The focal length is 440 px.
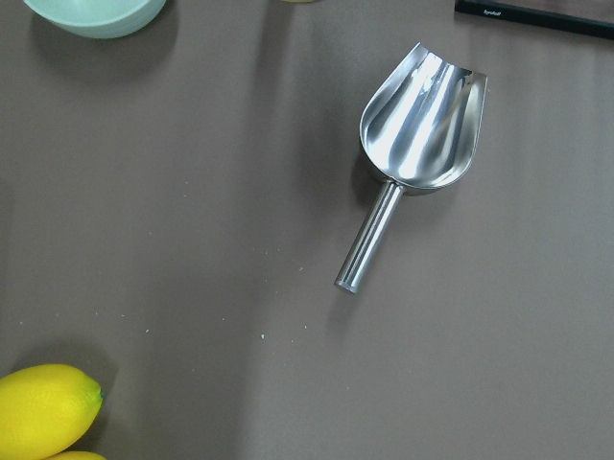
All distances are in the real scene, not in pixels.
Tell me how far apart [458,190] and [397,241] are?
0.072 m

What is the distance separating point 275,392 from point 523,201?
0.273 metres

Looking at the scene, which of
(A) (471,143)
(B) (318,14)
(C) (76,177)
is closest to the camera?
(A) (471,143)

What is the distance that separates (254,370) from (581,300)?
11.36 inches

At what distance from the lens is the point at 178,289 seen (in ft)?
1.243

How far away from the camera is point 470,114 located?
375 mm

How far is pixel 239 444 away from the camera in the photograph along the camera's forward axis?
0.363m

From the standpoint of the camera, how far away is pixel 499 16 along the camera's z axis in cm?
41.5

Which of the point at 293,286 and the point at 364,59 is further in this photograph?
the point at 364,59

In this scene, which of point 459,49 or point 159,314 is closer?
point 159,314

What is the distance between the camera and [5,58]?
403 mm

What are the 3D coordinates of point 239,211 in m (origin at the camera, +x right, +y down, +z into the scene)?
(-0.060, -0.015, 0.389)

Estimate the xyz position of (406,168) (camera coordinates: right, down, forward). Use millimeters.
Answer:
(82, -51, 371)

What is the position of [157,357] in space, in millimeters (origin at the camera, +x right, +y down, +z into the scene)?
(-126, 108, 371)

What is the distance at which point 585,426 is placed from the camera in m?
0.371

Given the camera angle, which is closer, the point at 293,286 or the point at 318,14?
the point at 293,286

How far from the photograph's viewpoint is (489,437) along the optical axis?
1.208 ft

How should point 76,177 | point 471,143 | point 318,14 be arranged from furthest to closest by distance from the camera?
point 318,14
point 76,177
point 471,143

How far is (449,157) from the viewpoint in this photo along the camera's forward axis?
36.9cm

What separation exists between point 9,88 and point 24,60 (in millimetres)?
29

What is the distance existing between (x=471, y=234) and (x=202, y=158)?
0.810ft

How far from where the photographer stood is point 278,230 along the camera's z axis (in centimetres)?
38.8

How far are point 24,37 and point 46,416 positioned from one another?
332 mm
